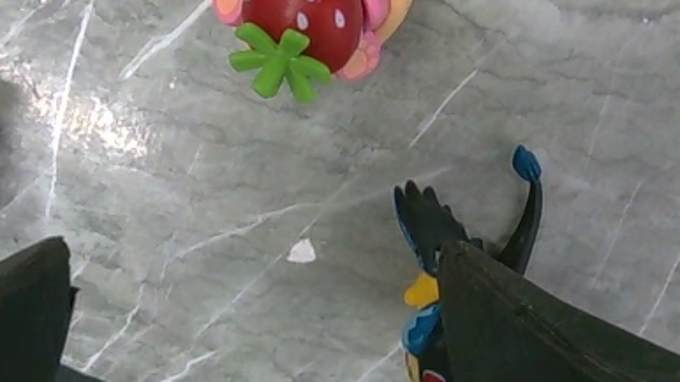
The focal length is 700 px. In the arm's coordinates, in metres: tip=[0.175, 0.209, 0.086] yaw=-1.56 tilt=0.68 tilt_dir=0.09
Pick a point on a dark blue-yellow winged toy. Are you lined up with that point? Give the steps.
Dark blue-yellow winged toy: pixel (430, 227)
Spot straight below the gripper: (280, 181)
Error right in the image: about 0.044 m
Error up in the image: about -0.006 m
Image right, in the arm's axes = (cos(yaw), sin(yaw)) = (cos(-1.56), sin(-1.56)) = (0.011, -1.000)
Image up, in the arm's axes = (-sin(yaw), cos(yaw)) = (1.000, 0.011)
Move = error right * image right + error up * image up = 0.044 * (0.011, -1.000) + (-0.006) * (1.000, 0.011) = (-0.006, -0.044) m
New position = tip + move = (0.175, 0.209) + (-0.006, -0.044) = (0.169, 0.165) m
Distance to move = sqrt((-0.006)^2 + (-0.044)^2) = 0.044 m
Lined up (within 0.02 m)? 0.044 >= 0.02, so no
